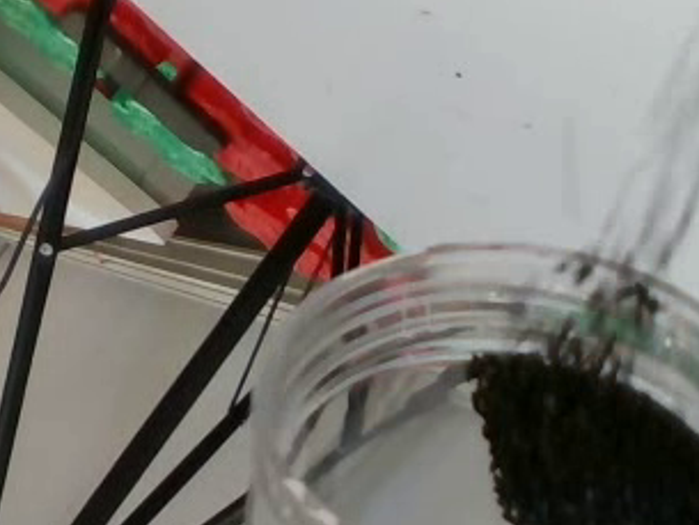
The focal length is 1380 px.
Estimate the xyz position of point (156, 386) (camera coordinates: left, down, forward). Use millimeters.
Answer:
(239, 154, 1708)

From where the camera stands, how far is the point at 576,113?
0.551 m

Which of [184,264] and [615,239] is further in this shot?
[184,264]

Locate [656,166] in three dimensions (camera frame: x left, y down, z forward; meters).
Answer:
(-0.116, -0.036, 0.550)

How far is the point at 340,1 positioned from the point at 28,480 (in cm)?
137.0

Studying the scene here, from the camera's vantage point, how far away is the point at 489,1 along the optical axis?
51.8 centimetres

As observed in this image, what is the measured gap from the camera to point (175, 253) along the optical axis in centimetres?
172.0

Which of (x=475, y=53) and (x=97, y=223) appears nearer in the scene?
(x=475, y=53)

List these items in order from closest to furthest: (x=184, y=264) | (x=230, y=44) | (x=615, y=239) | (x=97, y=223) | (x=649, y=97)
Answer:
(x=649, y=97), (x=615, y=239), (x=230, y=44), (x=97, y=223), (x=184, y=264)

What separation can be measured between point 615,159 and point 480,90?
0.207 ft

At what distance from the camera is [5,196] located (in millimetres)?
1790

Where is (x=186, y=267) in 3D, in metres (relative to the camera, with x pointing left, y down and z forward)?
(0.196, 0.005, 1.669)

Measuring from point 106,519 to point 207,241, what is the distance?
2.579 feet

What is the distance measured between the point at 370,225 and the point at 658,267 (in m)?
0.463

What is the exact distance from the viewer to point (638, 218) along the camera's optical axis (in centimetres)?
60.2

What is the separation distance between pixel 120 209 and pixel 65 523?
513 millimetres

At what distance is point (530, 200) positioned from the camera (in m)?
0.658

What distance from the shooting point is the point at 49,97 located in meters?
1.267

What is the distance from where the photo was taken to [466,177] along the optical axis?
2.246 ft

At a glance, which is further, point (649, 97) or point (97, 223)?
point (97, 223)

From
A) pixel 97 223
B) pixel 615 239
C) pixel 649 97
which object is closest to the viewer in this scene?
pixel 649 97

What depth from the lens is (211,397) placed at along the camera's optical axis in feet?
4.922

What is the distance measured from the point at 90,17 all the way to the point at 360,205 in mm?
244
